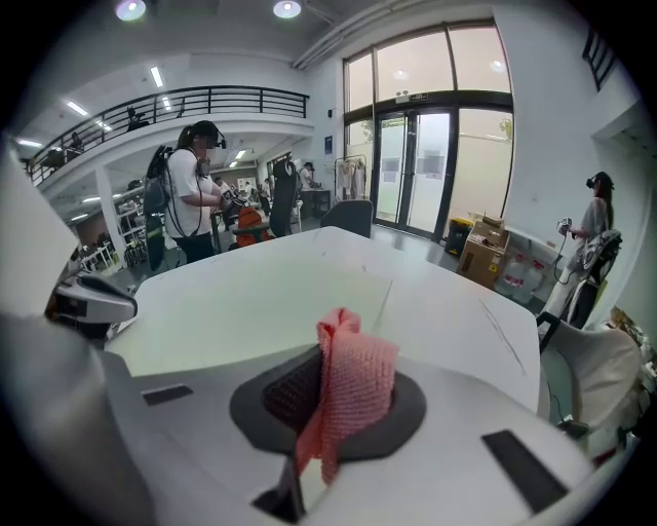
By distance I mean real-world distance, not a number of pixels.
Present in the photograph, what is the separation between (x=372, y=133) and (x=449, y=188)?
2.01 metres

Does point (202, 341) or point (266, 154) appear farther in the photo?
point (266, 154)

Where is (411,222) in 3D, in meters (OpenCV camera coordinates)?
(1.614, -0.926, 2.913)

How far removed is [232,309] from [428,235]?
3.30 metres

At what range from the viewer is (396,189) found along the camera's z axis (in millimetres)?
2857

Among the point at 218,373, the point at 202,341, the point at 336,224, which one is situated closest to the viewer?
the point at 218,373

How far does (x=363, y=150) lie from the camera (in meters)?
3.01

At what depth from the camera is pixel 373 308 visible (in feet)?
0.78

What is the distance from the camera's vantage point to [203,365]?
0.461 feet

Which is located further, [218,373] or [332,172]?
[332,172]

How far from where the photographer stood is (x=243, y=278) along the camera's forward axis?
0.31 meters

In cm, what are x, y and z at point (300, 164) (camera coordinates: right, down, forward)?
(-95.8, -307.1, 409.2)

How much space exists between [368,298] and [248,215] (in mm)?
1207

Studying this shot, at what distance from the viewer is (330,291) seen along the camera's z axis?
27.5 centimetres

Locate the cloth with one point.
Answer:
[358,385]

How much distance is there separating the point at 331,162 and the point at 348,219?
10.882 ft

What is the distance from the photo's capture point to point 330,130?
3.09 meters

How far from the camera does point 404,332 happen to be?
0.637 ft
